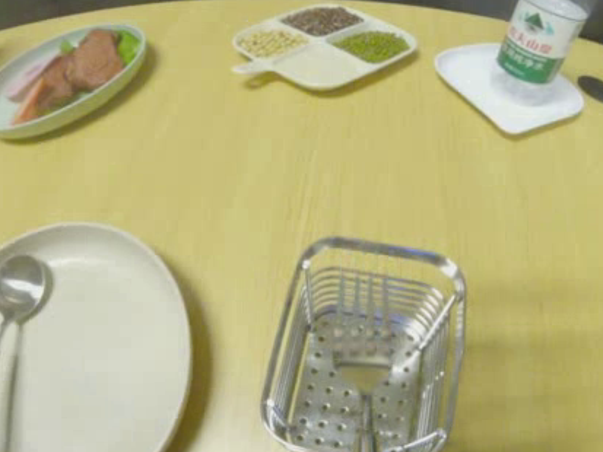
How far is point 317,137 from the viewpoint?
408mm

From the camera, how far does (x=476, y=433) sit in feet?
0.85

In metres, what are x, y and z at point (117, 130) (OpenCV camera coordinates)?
(-0.180, -0.112, 0.439)

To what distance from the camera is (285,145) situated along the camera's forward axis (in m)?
0.41

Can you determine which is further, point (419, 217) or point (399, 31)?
point (399, 31)

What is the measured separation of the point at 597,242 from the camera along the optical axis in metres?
0.33

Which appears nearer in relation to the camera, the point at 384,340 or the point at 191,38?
the point at 384,340

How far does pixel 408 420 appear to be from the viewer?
25.7 cm

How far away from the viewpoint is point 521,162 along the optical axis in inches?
15.00

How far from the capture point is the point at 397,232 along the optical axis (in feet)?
1.14

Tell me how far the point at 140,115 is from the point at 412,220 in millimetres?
289

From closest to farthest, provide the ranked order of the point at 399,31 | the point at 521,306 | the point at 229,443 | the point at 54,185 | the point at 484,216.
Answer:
the point at 229,443 < the point at 521,306 < the point at 484,216 < the point at 54,185 < the point at 399,31

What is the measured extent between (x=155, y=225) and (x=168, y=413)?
17.0cm

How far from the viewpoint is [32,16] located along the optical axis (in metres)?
0.71

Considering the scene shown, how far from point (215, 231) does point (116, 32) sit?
365 mm

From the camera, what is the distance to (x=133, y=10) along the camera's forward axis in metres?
0.61

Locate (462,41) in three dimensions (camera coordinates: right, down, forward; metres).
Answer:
(0.174, -0.256, 0.501)

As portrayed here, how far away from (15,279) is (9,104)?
30.7 centimetres

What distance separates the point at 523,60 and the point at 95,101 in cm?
39.9

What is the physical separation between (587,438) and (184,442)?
269 mm

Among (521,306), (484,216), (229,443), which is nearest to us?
(229,443)

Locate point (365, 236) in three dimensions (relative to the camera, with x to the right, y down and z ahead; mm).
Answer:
(46, 9, 346)

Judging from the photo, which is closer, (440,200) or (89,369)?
(89,369)
